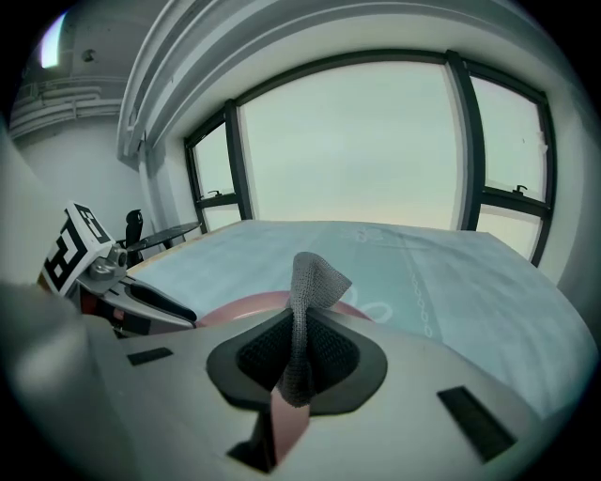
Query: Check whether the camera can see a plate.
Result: Yes
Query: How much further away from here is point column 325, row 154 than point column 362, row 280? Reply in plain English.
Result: About 595 millimetres.
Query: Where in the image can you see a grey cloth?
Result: column 306, row 302
